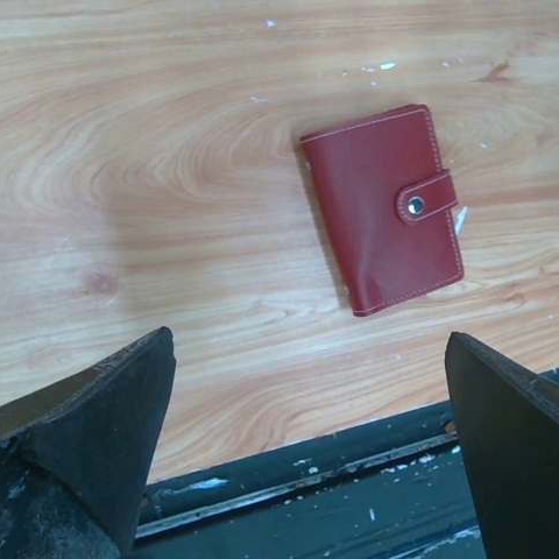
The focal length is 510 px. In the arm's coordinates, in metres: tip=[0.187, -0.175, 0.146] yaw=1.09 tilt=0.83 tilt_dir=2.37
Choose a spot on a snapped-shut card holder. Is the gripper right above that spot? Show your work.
Snapped-shut card holder: pixel (382, 181)
Where the gripper would land: (236, 290)
Offset right in the image ≈ 0.076 m
Offset up in the image ≈ 0.061 m
Image right, in the arm's axes = (cos(yaw), sin(yaw)) = (cos(1.09), sin(1.09)) = (0.462, 0.887)
Image up, in the arm's axes = (-sin(yaw), cos(yaw)) = (-0.887, 0.462)
Move = offset right * image right + offset up * image up = 0.076 * (0.462, 0.887) + 0.061 * (-0.887, 0.462) = (-0.019, 0.096) m
Goal = tip + move = (0.187, -0.175) + (-0.019, 0.096) = (0.168, -0.079) m
Length of the move = sqrt((-0.019)^2 + 0.096^2) = 0.098 m
Lined up (within 0.02 m)? 0.098 >= 0.02, so no
